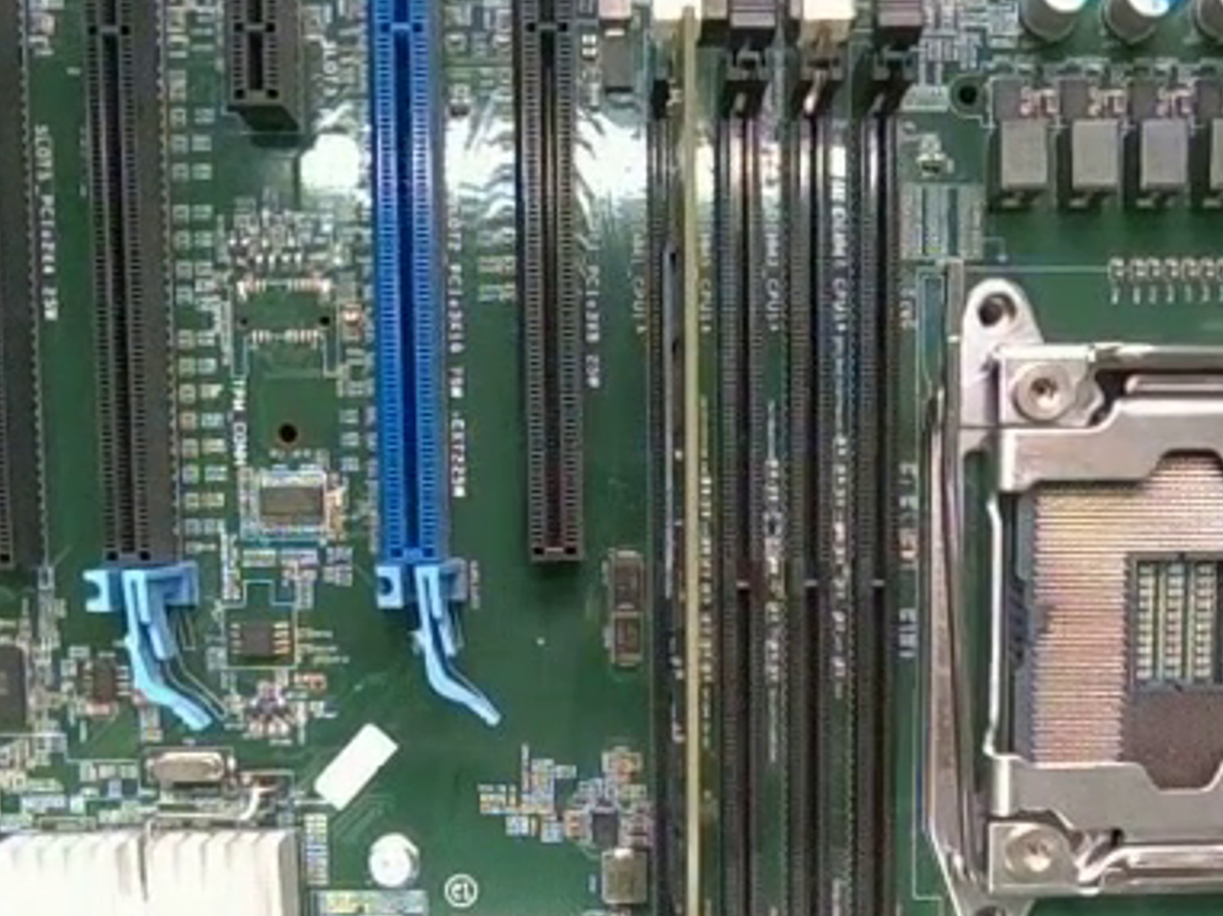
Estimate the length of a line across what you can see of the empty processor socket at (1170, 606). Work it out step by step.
True span: about 8.4 cm
Edges: (1170, 344), (1170, 891)
Apparent span = 891 - 344 = 547 px
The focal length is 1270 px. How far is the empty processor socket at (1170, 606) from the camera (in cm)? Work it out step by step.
Depth = focal length * true span / apparent span = 1270 * 8.4 / 547 = 19.5 cm
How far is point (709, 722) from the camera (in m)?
0.19
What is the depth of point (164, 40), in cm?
18.6
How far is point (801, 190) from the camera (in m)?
0.19
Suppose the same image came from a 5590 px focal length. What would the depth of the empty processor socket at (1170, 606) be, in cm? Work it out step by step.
Depth = focal length * true span / apparent span = 5590 * 8.4 / 547 = 85.8 cm
